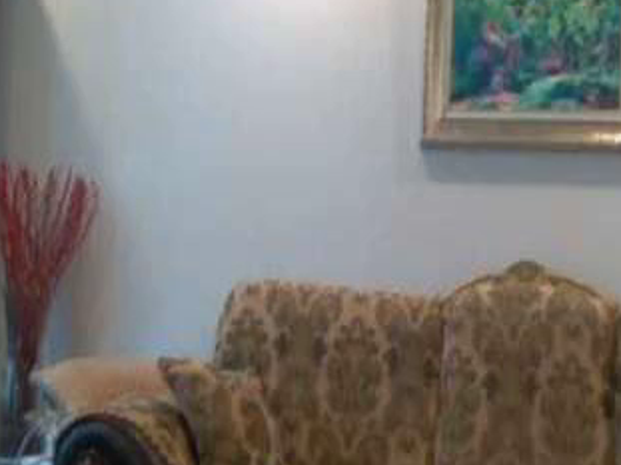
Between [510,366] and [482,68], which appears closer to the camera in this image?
[510,366]

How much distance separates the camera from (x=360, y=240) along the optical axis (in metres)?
2.333

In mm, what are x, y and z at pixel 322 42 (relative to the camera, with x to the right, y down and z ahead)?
(54, -521, 2453)

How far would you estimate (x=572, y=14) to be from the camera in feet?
7.148

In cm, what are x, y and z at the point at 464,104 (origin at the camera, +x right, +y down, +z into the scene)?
(55.0, -34.1, 228.5)

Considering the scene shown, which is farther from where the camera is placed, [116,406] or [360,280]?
[360,280]

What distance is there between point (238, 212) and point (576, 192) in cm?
121.3

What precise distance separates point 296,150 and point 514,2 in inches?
34.12

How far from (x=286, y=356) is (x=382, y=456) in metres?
0.388

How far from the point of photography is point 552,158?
2.178 meters

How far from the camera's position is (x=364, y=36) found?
241.0cm

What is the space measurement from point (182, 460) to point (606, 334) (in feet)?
4.008

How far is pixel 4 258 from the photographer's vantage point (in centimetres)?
250.9

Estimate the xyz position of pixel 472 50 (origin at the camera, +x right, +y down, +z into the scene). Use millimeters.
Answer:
(575, -481, 2279)

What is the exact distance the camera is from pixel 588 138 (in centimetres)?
213.5

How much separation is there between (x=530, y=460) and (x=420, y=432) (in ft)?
1.066

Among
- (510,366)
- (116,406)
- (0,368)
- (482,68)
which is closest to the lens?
(116,406)

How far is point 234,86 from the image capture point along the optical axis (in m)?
2.534

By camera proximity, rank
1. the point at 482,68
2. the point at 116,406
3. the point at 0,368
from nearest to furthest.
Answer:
1. the point at 116,406
2. the point at 482,68
3. the point at 0,368

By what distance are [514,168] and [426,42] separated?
456 millimetres

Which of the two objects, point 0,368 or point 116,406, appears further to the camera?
point 0,368

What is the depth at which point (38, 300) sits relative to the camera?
2528 mm

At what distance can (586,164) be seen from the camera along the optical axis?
2141 millimetres
